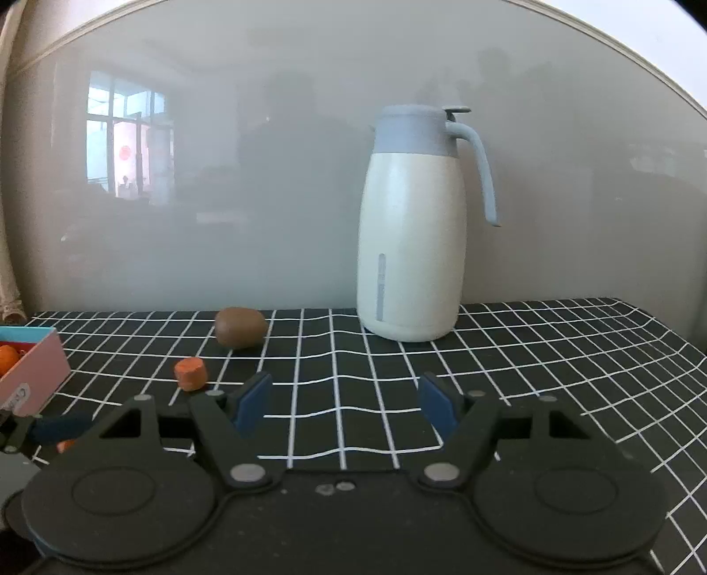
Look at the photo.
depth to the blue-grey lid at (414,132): 0.30 m
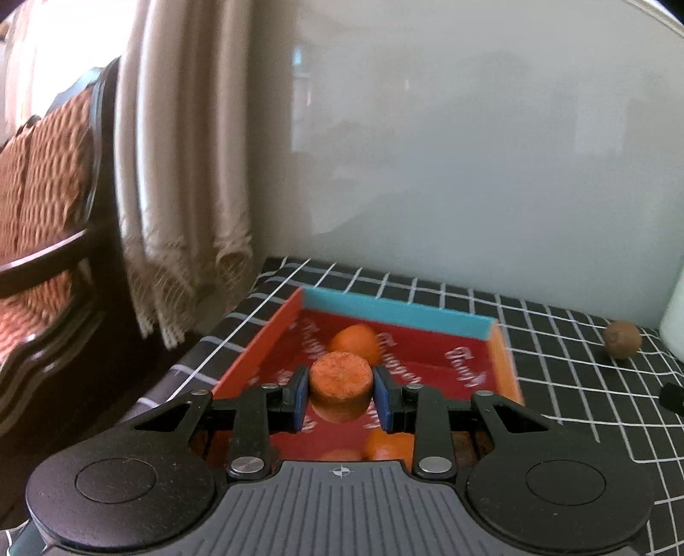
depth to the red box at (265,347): 0.21 m
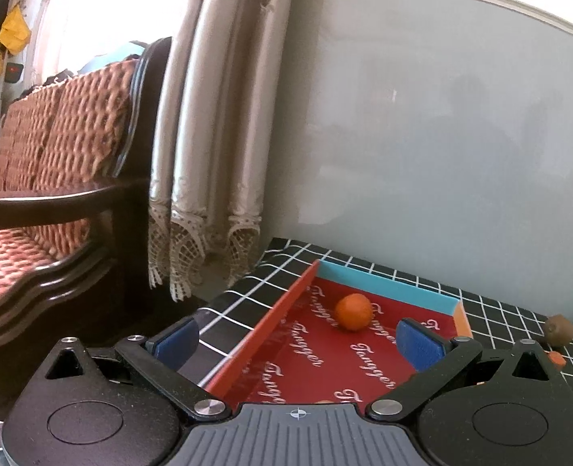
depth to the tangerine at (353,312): 0.29 m
